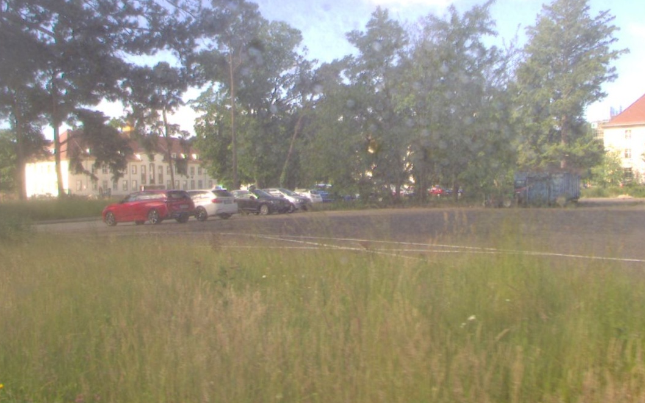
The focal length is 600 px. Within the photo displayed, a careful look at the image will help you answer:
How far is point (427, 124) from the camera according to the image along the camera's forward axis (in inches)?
1189

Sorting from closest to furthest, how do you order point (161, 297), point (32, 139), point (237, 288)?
point (161, 297) < point (237, 288) < point (32, 139)

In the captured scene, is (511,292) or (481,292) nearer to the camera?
(481,292)

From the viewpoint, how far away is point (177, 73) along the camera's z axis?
62.6 ft

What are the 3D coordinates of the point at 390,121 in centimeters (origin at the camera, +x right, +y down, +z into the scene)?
(372, -420, 3264)

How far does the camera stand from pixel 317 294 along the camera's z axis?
5.68m

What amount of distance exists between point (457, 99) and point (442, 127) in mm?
1597

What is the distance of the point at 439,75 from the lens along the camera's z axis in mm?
31524

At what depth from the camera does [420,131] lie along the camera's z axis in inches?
1198

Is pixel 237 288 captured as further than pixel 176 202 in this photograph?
No

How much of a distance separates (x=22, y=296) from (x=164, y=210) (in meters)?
20.2

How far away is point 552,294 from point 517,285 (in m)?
0.36

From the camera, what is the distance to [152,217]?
2487 cm

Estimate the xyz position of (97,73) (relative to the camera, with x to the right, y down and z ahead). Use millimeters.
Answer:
(-6916, -3790, 18420)

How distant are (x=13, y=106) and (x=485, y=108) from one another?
209 ft

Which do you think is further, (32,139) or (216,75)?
(32,139)

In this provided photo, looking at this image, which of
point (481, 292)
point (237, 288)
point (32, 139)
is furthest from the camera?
point (32, 139)

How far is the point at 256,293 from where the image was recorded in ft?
17.9

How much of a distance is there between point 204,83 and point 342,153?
12.5m

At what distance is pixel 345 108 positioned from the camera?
30.3 metres

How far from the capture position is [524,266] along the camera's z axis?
4.77 m

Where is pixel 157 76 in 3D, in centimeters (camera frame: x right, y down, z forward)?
(-517, -377, 1885)

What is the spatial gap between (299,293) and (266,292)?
14.4 inches
